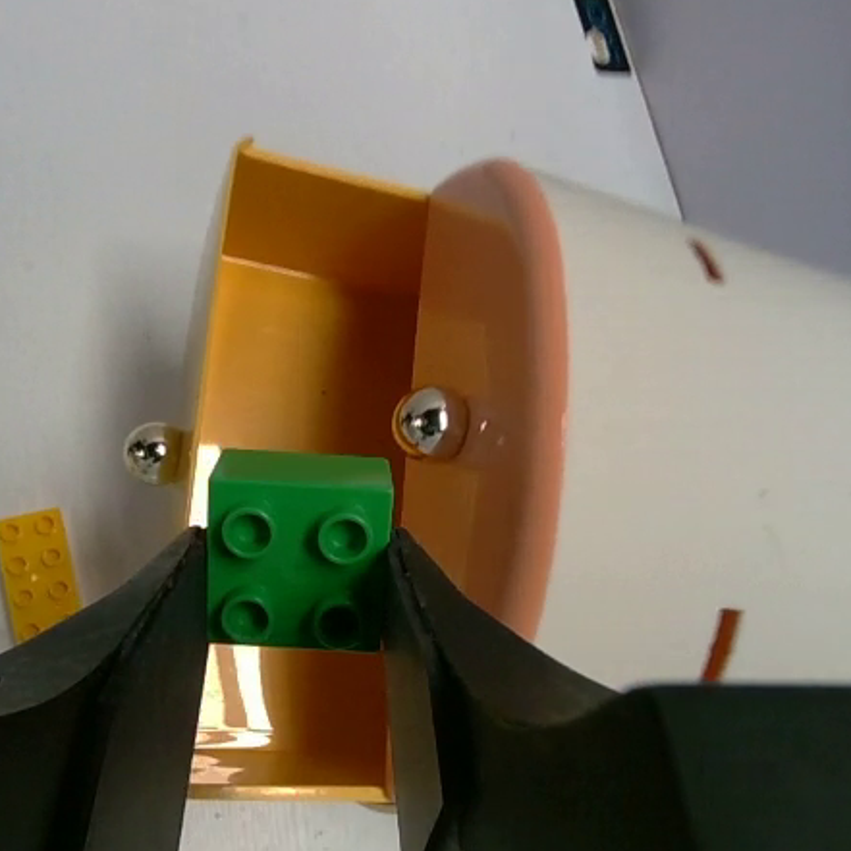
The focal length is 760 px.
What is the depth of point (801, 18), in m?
0.467
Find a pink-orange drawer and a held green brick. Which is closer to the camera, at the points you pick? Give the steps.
Pink-orange drawer: pixel (547, 373), depth ≈ 18.6 cm
Held green brick: pixel (298, 552), depth ≈ 13.7 cm
Depths: 13.7 < 18.6
Answer: held green brick
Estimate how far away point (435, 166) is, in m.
0.512
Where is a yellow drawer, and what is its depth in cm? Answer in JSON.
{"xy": [301, 228], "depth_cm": 30.7}
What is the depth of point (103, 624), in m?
0.094
